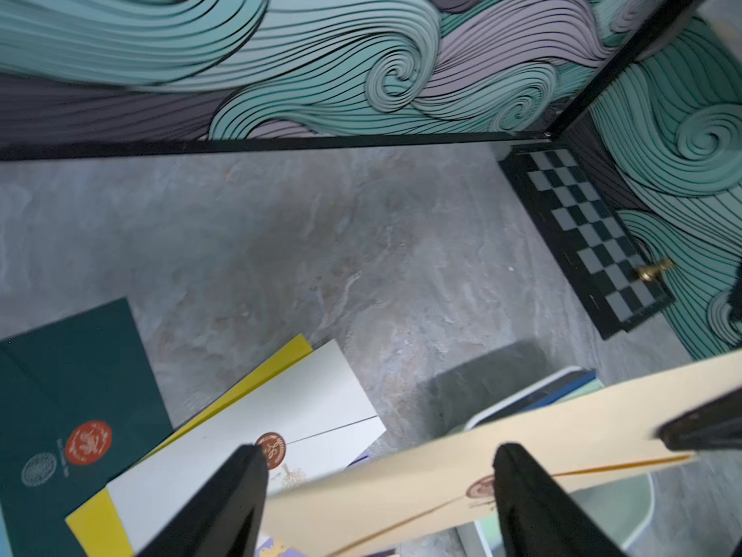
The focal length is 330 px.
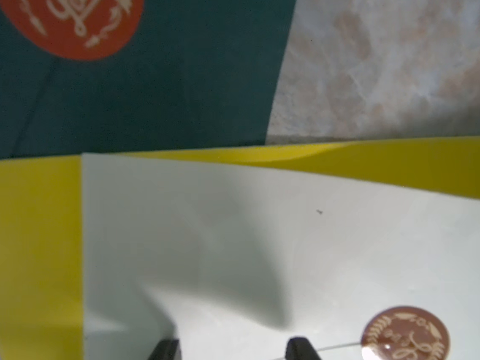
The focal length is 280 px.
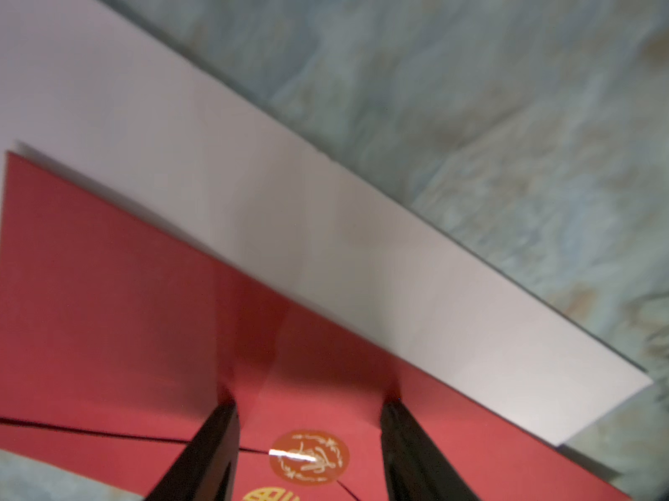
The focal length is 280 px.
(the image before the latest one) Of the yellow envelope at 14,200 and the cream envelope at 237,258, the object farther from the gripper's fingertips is the yellow envelope.
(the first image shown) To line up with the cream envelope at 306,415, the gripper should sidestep left.
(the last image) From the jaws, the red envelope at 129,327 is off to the left as seen in the photo.
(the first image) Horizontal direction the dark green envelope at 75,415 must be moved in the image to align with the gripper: right.
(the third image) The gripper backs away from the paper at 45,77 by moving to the right.
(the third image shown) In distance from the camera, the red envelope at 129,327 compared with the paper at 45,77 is farther.
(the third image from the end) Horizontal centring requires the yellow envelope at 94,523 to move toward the right.
